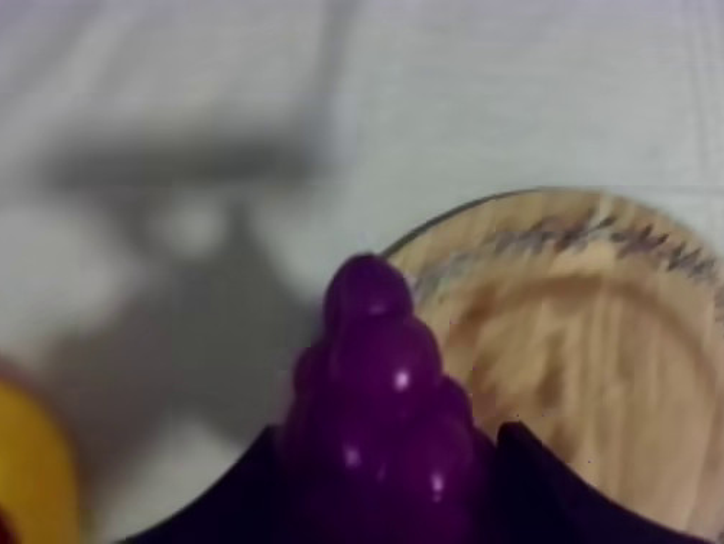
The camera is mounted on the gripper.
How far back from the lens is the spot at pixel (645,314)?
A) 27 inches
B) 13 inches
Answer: B
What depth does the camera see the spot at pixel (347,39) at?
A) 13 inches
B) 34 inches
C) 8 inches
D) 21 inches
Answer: A
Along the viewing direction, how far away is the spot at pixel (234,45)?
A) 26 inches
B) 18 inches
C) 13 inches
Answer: C
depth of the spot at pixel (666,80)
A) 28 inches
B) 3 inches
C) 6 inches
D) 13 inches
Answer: D
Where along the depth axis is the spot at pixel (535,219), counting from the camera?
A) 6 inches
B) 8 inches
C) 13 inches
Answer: C
